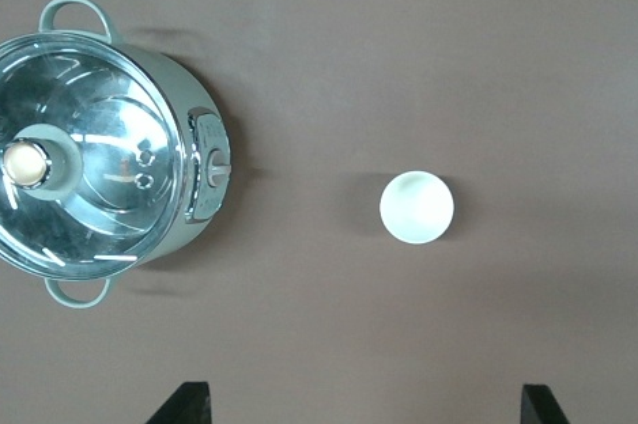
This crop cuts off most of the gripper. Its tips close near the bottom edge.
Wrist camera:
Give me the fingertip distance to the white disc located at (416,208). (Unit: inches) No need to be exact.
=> Around 17 inches
